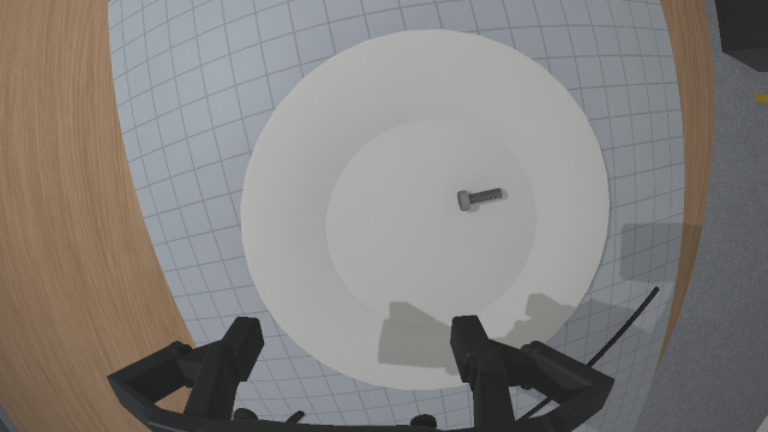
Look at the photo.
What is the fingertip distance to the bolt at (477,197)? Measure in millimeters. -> 105 mm
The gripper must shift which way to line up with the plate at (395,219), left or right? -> right
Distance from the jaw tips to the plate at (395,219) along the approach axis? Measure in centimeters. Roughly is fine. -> 9 cm
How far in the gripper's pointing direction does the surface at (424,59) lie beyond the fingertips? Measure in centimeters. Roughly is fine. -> 8 cm
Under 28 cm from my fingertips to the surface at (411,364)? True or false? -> true
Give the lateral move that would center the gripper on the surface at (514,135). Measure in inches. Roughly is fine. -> 3 in right
